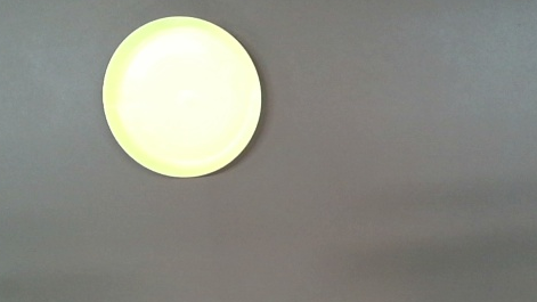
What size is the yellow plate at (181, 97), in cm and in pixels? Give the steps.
True size ~ 18.8 cm
Opposite edges: (182, 16), (182, 177)
Apparent size = 177 - 16 = 161 px
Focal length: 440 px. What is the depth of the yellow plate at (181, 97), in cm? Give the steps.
Depth = focal length * true size / apparent size = 440 * 18.8 / 161 = 51.4 cm
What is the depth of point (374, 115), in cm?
53.7
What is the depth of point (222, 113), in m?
0.533
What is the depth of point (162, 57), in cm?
52.3
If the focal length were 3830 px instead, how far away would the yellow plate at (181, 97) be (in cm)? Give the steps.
Depth = focal length * true size / apparent size = 3830 * 18.8 / 161 = 447.2 cm
